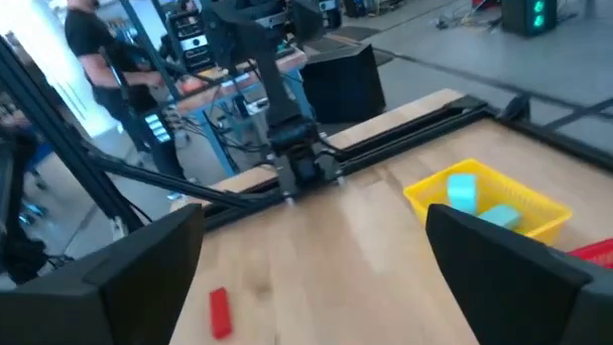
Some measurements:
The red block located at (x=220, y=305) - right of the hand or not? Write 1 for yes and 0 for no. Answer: 0
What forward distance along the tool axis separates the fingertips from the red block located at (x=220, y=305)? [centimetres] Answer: That'd be 27.3cm.
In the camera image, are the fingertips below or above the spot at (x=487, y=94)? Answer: The fingertips appear below the spot at (x=487, y=94) in the camera image.
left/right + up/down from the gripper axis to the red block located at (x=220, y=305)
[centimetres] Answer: The sideways and vertical offset from the gripper's axis to the red block located at (x=220, y=305) is 11.2cm to the left and 29.8cm down.
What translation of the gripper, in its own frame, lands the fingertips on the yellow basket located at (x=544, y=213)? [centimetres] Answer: Shift 27.6cm to the right, 12.1cm down and 22.5cm forward.
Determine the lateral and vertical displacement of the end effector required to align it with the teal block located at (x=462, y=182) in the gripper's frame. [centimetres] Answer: The sideways and vertical offset from the gripper's axis to the teal block located at (x=462, y=182) is 21.4cm to the right and 11.2cm down.
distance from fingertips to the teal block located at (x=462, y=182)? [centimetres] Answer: Close to 38.0cm.
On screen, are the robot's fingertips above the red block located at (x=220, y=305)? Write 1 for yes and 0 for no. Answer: 1.
